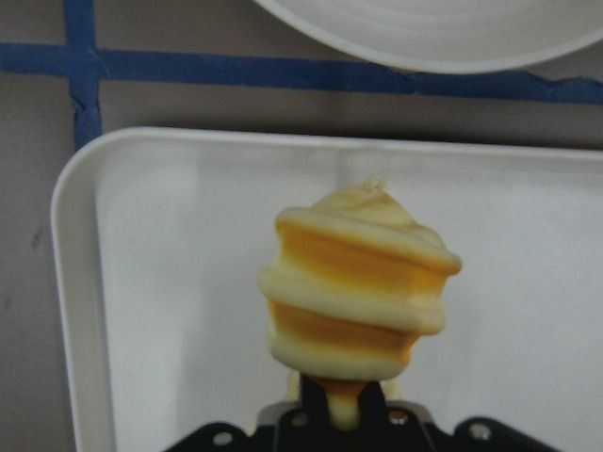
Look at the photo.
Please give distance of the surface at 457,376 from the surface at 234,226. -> 11.4 cm
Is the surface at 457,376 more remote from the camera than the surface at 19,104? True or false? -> true
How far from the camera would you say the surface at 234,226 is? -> 16.6 cm
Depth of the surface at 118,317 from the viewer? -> 17.4 cm
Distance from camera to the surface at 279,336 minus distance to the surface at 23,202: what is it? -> -4.0 cm
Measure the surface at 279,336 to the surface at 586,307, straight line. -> 13.5 cm
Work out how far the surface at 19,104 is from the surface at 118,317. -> 8.6 cm
